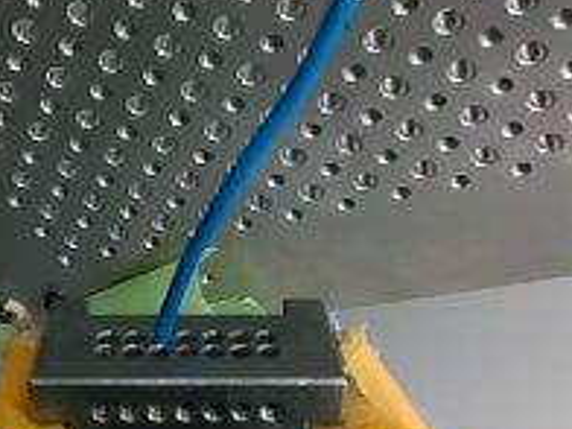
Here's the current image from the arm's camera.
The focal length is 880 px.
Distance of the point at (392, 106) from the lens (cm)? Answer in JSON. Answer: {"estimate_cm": 29.3}
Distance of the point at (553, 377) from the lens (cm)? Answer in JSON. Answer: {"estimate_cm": 61.8}
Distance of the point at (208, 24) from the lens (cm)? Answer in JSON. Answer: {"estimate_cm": 26.8}
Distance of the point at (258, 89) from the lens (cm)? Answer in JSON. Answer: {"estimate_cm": 28.8}
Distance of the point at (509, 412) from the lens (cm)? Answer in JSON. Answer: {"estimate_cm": 65.7}
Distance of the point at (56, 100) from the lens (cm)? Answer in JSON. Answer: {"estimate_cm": 29.3}
